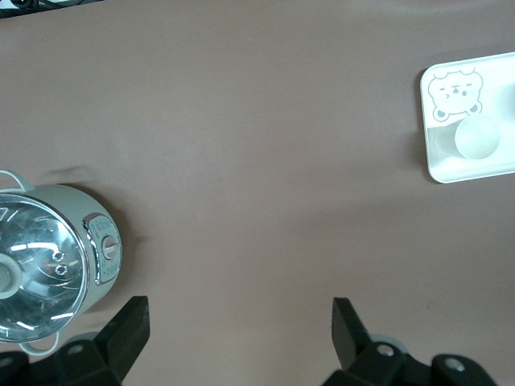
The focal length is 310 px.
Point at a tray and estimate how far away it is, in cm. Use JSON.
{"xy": [483, 170], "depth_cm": 59.3}
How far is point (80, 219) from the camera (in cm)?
50.3
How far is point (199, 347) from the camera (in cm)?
64.0
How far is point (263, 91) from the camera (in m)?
0.586
